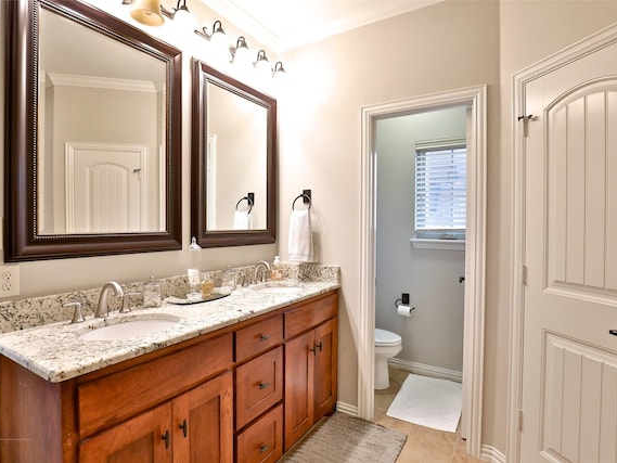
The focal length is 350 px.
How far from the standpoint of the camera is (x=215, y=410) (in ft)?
4.75

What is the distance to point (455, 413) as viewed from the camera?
244 centimetres

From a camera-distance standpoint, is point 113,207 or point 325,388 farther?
point 325,388

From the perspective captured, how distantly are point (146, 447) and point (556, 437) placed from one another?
68.3 inches

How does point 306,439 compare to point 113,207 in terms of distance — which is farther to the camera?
point 306,439

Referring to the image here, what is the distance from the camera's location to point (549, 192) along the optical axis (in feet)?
5.42

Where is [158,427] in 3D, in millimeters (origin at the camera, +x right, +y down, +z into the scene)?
(-526, 688, 1218)

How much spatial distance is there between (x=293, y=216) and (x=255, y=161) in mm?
475

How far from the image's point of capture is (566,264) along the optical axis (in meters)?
1.58

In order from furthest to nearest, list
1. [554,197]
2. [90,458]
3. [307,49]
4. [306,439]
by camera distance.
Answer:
[307,49] → [306,439] → [554,197] → [90,458]

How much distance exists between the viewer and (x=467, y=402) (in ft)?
6.70

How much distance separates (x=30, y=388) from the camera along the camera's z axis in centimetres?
107

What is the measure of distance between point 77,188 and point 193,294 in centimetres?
76

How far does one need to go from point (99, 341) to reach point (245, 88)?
1814 mm

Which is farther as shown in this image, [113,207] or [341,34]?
[341,34]

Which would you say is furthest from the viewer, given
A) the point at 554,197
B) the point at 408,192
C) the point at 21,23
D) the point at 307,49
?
the point at 408,192

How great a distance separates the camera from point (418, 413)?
2447mm

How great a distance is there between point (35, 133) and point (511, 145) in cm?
217

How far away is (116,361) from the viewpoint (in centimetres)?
105

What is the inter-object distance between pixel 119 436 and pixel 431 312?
251 cm

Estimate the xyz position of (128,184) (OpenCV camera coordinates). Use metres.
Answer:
(-0.89, -0.23, 1.71)

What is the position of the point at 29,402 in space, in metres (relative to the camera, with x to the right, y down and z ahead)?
(-0.87, 0.54, 1.08)

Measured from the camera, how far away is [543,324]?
66.5 inches
